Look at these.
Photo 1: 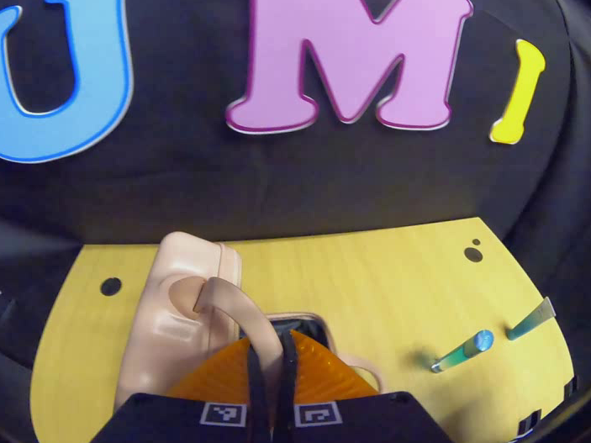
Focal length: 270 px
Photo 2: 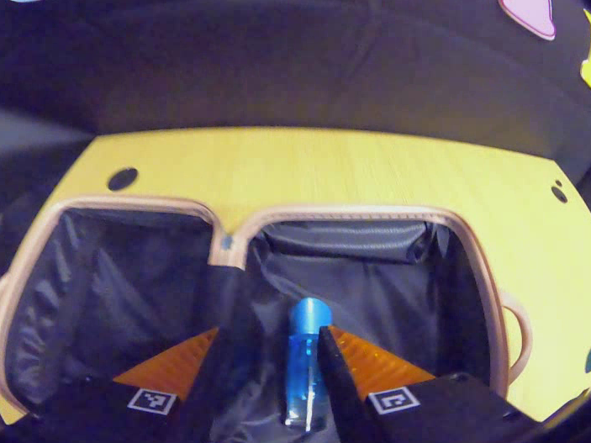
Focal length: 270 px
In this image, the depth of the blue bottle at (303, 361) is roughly 0.141 metres.
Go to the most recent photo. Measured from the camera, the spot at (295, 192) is 0.361 metres away.
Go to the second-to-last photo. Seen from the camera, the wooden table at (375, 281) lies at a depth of 0.504 metres.
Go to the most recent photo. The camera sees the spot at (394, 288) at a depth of 0.253 metres.
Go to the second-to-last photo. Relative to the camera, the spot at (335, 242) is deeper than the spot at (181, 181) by 0.195 metres.
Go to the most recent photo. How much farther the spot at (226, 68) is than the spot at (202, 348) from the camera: 0.174 metres.
